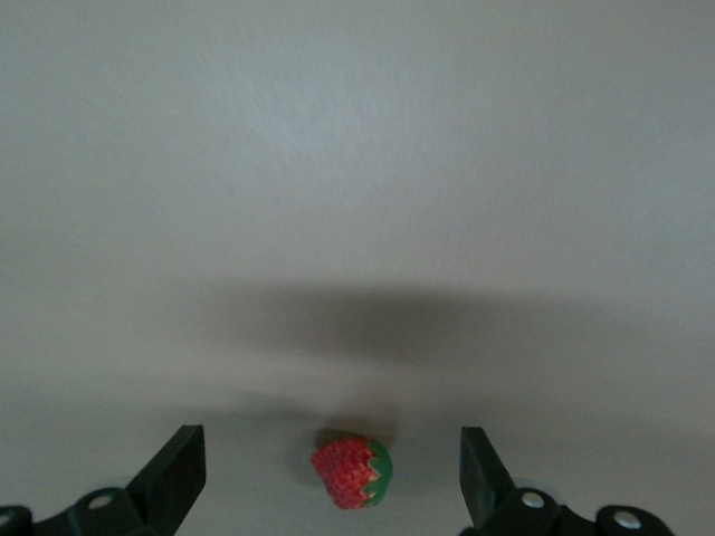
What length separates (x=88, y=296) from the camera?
0.666ft

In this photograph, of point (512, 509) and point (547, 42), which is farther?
point (547, 42)

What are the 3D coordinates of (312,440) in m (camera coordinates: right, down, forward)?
(-0.024, 0.083, 0.213)

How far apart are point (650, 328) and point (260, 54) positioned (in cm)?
22.2

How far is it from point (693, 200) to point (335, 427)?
199 millimetres

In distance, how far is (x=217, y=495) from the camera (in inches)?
8.52

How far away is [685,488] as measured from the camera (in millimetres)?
217

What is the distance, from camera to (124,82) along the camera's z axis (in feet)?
0.625

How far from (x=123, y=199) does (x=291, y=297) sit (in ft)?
0.291

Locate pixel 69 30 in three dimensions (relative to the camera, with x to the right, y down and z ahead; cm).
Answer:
(-12.7, -10.6, 18.8)

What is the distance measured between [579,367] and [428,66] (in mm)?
158

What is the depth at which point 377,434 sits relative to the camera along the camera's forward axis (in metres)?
0.213

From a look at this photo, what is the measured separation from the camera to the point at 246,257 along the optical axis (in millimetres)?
201

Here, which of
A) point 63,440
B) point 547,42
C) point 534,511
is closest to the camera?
point 534,511

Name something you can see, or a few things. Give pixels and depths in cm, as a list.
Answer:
- strawberry (354,472): 19.7 cm

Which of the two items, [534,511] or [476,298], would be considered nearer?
[534,511]

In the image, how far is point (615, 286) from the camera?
0.668 feet

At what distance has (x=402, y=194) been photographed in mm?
197
